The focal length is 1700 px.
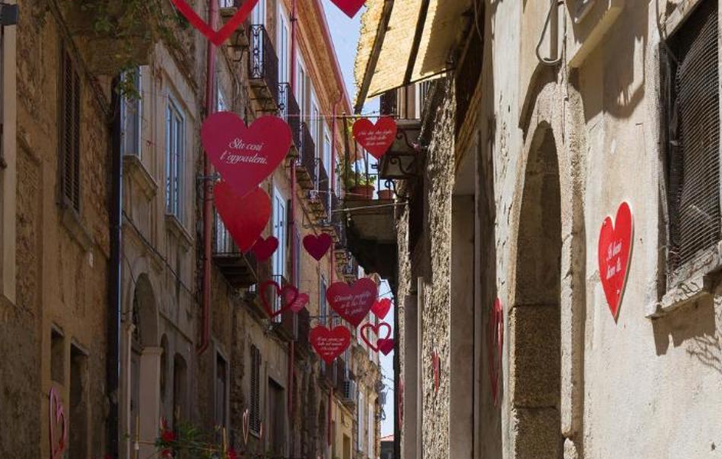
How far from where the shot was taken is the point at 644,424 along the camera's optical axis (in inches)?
256

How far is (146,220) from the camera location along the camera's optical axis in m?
18.5

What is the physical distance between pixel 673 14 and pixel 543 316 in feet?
11.1

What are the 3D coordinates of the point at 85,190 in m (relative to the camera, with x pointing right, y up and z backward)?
(-2.42, 0.34, -14.91)

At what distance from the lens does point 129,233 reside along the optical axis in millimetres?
17138

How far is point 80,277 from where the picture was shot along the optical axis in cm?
1465

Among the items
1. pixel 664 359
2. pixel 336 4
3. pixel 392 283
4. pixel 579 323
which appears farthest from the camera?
pixel 392 283

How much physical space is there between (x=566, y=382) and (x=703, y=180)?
2.10 m

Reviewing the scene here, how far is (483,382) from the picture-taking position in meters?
12.1

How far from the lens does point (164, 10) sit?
49.0ft

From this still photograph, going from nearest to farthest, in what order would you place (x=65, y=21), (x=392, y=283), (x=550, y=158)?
(x=550, y=158), (x=65, y=21), (x=392, y=283)

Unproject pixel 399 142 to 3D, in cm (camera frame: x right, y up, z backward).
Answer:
(39, 89, -1734)

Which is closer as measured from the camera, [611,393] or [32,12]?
[611,393]

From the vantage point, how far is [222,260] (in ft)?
80.4

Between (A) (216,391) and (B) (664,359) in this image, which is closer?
(B) (664,359)

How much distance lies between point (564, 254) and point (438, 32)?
5.35 metres

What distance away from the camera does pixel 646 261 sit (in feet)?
21.2

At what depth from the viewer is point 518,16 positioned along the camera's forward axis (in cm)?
973

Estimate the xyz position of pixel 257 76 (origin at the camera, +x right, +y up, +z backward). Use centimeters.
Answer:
(-169, 249, -2766)

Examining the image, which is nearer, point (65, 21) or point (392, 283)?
point (65, 21)

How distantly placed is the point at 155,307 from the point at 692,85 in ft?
44.1

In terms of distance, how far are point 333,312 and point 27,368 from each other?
14.8 metres

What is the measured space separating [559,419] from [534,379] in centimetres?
26
